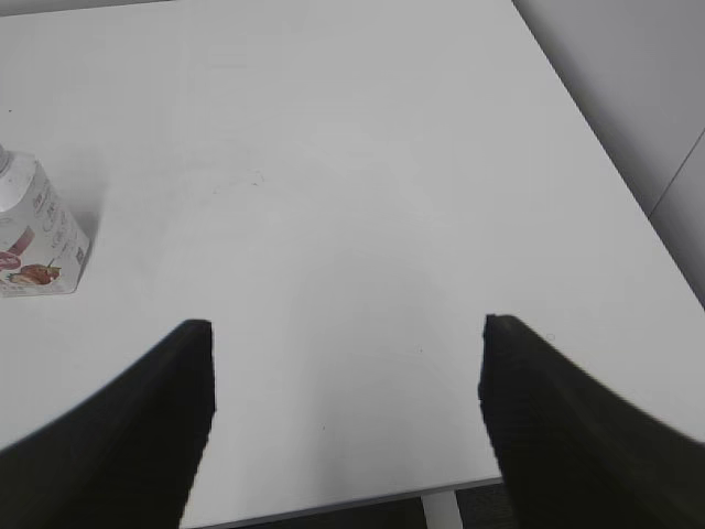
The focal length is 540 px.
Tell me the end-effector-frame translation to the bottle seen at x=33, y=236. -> Left 223 millimeters / down 84 millimeters / forward 266 millimeters.
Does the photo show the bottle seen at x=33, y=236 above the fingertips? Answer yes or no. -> Yes.
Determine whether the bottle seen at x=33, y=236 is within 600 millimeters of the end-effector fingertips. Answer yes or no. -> Yes.
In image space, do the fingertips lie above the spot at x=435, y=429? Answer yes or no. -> Yes.
